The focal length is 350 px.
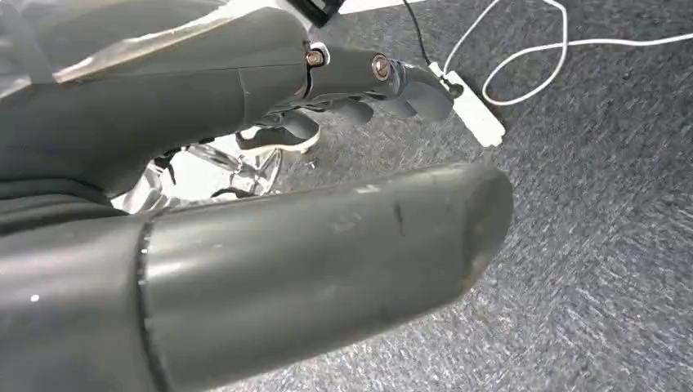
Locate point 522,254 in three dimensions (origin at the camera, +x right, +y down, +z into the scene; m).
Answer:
(0.274, 0.091, 0.562)

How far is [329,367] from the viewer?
71.8 centimetres

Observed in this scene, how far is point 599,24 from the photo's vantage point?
60.2cm

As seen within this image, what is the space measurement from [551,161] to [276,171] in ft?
2.390

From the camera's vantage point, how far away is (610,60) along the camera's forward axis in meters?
0.573

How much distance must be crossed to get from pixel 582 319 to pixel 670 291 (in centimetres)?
10.7

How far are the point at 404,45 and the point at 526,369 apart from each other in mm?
768

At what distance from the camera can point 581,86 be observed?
0.589 m

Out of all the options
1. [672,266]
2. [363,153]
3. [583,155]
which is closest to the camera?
[672,266]

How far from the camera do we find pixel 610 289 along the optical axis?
0.476 meters

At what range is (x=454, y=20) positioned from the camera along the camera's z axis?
82.0 cm

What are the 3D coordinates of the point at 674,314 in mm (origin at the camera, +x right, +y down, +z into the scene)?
(398, 145, 428)

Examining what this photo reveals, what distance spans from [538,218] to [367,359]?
0.405 meters

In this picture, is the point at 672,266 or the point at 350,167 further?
the point at 350,167

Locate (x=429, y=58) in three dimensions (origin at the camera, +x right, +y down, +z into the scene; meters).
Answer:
(0.183, -0.334, 0.834)

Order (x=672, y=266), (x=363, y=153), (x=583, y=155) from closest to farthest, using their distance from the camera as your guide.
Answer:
(x=672, y=266), (x=583, y=155), (x=363, y=153)

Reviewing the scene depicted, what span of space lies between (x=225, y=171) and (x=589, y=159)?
881mm

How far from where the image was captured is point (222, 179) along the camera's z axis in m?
1.031

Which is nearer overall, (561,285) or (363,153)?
(561,285)

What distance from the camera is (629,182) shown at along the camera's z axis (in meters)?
0.501

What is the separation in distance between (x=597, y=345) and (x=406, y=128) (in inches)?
21.09

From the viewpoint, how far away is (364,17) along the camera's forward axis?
106.0 centimetres

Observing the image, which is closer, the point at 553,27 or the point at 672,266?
the point at 672,266
